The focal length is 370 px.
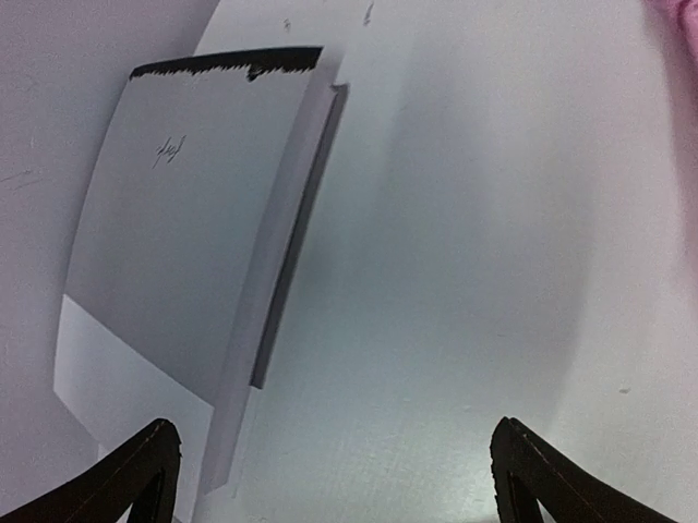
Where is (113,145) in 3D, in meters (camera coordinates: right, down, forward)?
(-0.167, -0.081, 0.232)

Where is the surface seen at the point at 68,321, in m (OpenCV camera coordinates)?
(-0.207, 0.051, 0.229)

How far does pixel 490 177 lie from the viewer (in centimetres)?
17.2

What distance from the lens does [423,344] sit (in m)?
0.174

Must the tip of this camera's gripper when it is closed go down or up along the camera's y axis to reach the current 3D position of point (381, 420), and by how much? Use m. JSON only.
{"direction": "down", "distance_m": 0.033}

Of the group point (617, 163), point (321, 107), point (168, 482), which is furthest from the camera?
point (321, 107)

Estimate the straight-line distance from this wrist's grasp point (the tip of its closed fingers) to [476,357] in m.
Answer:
0.095

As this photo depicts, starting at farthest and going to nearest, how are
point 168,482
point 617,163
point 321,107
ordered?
point 321,107
point 617,163
point 168,482

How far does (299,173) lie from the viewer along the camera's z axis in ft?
0.651

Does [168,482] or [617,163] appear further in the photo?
[617,163]

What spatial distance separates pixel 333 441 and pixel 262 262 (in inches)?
4.08

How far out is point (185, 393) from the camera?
174 millimetres

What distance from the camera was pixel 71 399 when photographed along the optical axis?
0.717 feet

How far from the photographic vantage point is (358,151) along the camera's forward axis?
7.89 inches

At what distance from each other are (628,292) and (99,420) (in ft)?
1.059

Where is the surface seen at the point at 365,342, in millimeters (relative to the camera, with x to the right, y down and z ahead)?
(13, 45, 185)

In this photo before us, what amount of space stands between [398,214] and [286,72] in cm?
9.4

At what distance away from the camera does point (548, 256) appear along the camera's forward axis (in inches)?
6.16

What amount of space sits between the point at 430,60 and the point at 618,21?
12.7cm

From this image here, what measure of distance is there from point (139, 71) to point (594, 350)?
0.348 m

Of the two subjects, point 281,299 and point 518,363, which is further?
point 281,299

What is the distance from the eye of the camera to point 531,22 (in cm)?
17.0

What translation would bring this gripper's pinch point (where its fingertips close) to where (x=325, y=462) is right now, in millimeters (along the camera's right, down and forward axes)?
(-8, 63, 90)

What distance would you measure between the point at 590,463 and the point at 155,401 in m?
0.233

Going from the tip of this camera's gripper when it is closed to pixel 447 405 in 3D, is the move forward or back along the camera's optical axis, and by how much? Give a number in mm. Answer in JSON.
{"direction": "forward", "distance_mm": 71}

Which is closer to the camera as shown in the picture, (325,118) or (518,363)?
(518,363)

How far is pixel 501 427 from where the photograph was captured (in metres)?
0.090
